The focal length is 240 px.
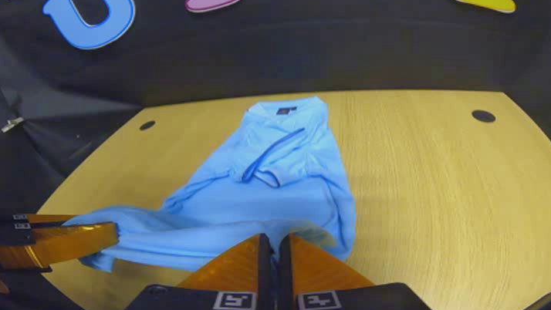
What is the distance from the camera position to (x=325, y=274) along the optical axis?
0.309 feet

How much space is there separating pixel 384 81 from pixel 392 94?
0.052m

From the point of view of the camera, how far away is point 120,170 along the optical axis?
1.683 feet

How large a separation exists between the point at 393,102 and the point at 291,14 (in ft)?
1.095

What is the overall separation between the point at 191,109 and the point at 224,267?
67.1 centimetres

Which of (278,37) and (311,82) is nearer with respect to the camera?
(278,37)

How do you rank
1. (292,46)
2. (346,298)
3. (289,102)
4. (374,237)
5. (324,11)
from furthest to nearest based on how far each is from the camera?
(289,102)
(292,46)
(324,11)
(374,237)
(346,298)

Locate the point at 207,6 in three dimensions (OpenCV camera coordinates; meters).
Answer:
(-0.143, -0.356, 0.376)

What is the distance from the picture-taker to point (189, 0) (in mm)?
357

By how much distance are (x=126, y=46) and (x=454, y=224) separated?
33.21 inches

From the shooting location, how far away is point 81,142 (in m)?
0.702

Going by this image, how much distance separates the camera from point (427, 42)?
36.7 cm

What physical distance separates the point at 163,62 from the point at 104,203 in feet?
1.477

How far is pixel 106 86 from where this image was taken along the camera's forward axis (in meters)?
0.636

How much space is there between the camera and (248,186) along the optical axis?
0.391m

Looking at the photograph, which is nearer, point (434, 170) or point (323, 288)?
point (323, 288)

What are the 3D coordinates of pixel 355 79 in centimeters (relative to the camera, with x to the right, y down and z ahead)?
(19.9, -21.1, 52.9)

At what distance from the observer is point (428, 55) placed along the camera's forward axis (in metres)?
0.397

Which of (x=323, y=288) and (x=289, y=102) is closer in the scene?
(x=323, y=288)

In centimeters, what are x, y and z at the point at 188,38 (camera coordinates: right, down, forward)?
(-20.8, -31.7, 46.5)

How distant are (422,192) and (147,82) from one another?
0.780 m

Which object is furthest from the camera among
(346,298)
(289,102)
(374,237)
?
(289,102)

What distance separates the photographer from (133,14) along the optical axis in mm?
372
